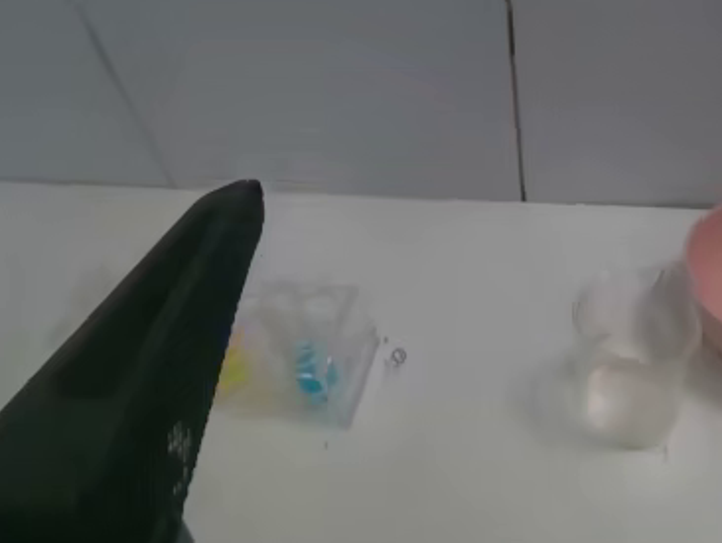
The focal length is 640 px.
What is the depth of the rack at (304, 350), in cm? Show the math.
Actual span ≈ 10.9 cm
Edges: (290, 419), (312, 283)
Apparent span = √((312 − 290)² + (419 − 283)²) = 138 px
Distance = focal length × actual span / apparent span = 640 × 10.9 / 138 = 50.6 cm
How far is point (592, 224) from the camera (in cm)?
59.5
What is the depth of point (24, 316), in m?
0.621
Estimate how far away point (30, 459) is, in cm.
6.7
